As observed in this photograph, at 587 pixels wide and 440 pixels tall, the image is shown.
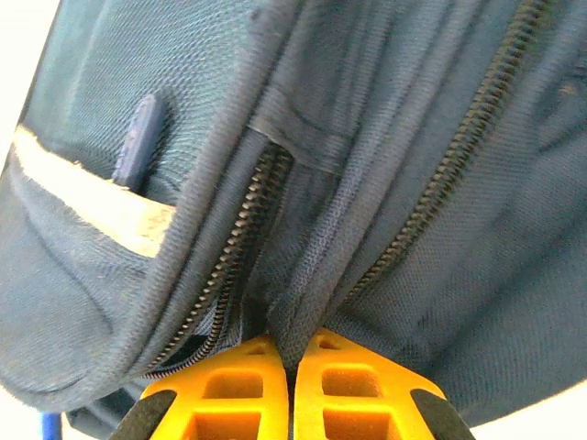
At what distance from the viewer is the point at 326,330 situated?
0.087m

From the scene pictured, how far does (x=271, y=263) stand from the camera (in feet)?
0.264

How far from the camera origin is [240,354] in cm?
7.7

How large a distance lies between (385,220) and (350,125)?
22 millimetres

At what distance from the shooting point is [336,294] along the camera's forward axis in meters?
0.081

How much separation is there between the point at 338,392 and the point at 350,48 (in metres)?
0.069

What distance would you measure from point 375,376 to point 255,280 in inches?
1.28

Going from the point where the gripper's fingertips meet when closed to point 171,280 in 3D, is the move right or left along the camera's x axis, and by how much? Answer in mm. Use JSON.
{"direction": "left", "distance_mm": 24}

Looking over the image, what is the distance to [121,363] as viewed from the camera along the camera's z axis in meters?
0.075

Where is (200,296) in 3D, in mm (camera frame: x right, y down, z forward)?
(-19, 17, 76)

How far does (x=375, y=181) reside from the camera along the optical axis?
0.232 feet

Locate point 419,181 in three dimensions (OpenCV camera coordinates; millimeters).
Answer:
(27, -8, 77)

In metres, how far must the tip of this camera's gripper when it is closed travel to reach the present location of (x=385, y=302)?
0.027

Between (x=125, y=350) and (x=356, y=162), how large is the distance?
60 millimetres

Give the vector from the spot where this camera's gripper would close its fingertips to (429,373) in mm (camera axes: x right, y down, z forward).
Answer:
(39, 11, 9)

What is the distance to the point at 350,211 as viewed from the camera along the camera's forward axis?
71mm

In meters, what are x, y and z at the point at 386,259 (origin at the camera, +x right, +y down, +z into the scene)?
(0.022, 0.010, 0.084)

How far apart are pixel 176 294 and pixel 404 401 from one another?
46 mm

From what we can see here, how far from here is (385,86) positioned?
2.76 inches

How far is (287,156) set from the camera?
7.0 cm

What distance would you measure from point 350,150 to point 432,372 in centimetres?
7.1
